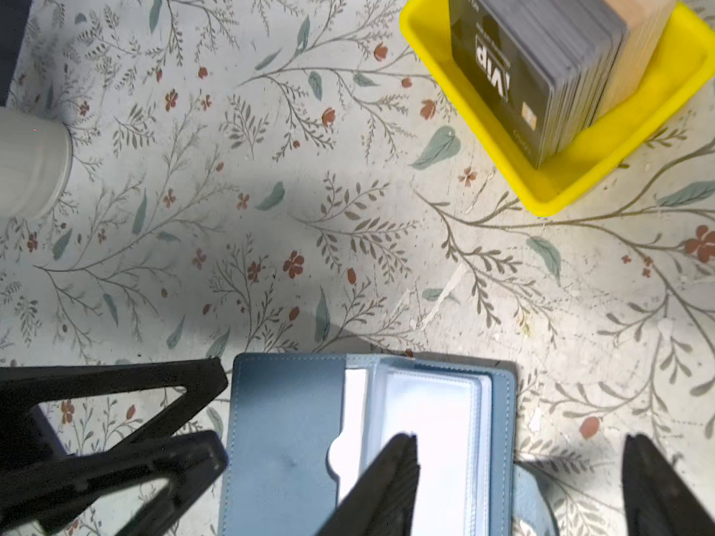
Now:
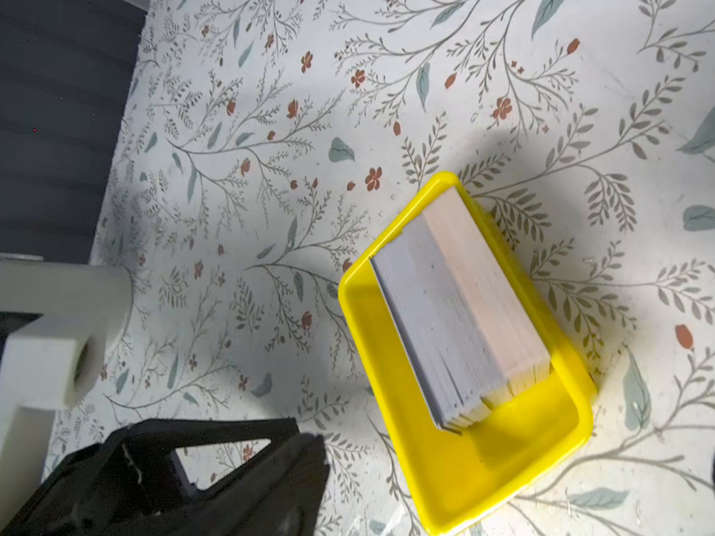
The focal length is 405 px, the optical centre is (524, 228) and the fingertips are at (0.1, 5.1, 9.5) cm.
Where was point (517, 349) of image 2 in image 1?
out of view
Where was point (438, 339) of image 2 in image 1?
[540, 15]
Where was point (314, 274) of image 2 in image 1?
[336, 69]
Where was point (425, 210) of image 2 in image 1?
out of view
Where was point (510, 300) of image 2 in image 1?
out of view
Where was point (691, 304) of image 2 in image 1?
out of view
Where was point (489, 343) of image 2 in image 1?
out of view
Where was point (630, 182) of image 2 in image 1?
out of view
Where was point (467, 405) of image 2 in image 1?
[581, 65]
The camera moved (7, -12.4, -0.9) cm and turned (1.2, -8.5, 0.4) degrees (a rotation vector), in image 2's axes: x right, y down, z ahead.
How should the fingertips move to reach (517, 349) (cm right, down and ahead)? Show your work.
Match in image 1: out of view, so can't triangulate
Estimated depth ≈ 15.7 cm
Right of the camera ≈ -0.3 cm
Down from the camera ≈ 4.4 cm
Offset = (right, down, depth) - fingertips = (-0.3, 4.4, 15.7) - (0.1, 5.1, 9.5) = (-0.4, -0.7, 6.2) cm
Between the fingers? no
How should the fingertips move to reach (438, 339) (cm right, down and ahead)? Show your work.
Match in image 1: (540, 15)
Lens distortion: small
Corrected for the turn = (540, 15) rotated by (-1.2, 8.5, -0.4) degrees = (599, 22)
Disparity in y = 22 - 339 = -317 px
Pixels from centre = 22 - 228 = -206 px
Depth = (focal length * move down - pixels from centre * move ahead) / disparity = (405 * (-12.4) - (-206) * (-0.9)) / (-317) = (-5022 - 185.4) / (-317) = -5207.4 / (-317) = 16.4 cm
Right of the camera ≈ -3.5 cm
Down from the camera ≈ 4.2 cm
Offset = (right, down, depth) - fingertips = (-3.5, 4.2, 16.4) - (0.1, 5.1, 9.5) = (-3.6, -0.9, 6.9) cm
Between the fingers? no
